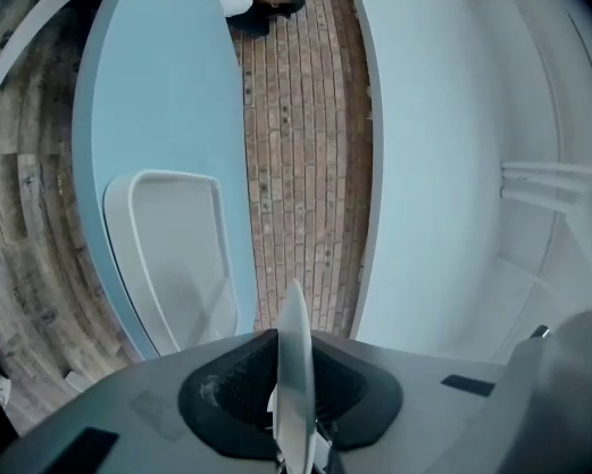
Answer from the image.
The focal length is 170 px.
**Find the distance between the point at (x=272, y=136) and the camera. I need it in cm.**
Estimated at 82.4 cm.

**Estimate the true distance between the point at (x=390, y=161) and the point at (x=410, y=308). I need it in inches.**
41.7 in or so.

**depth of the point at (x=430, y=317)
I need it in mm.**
It's roughly 1220 mm from the lens.

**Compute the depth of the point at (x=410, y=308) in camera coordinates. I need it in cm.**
The depth is 113.7 cm.

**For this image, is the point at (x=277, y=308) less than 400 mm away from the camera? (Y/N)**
N

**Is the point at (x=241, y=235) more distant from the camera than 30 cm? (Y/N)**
Y

